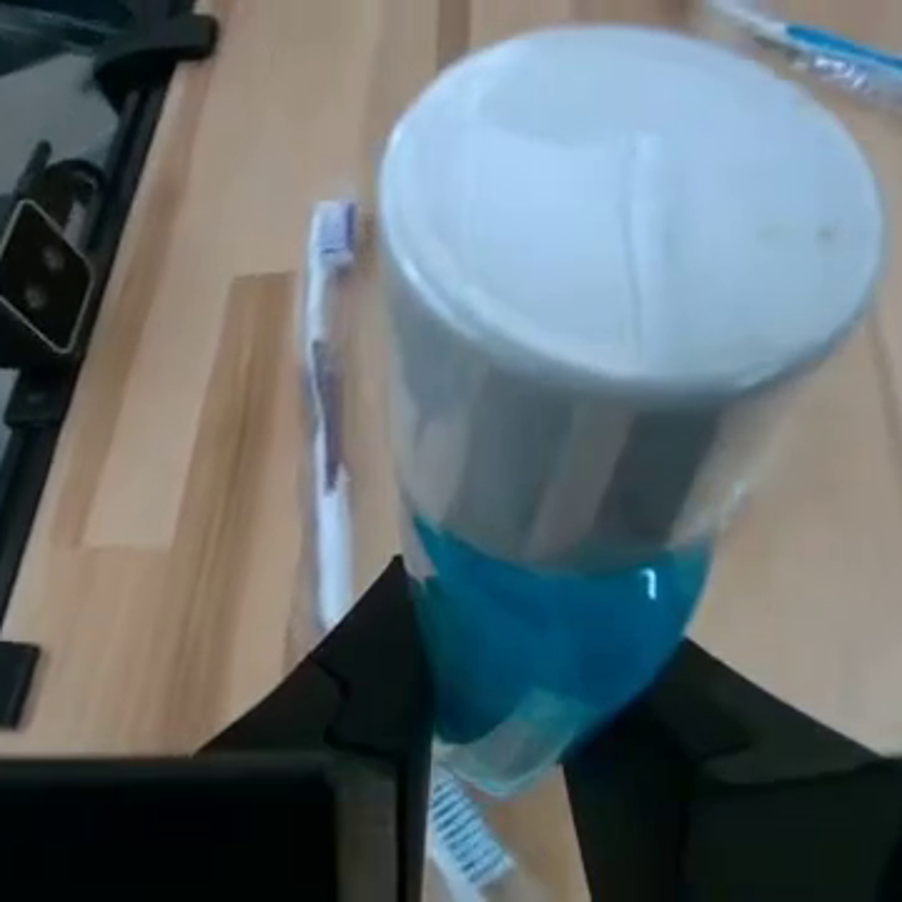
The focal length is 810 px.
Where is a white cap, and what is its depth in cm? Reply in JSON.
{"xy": [632, 199], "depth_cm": 5.1}
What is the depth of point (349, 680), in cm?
7.1
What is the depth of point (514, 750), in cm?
8.3
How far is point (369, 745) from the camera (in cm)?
6.0
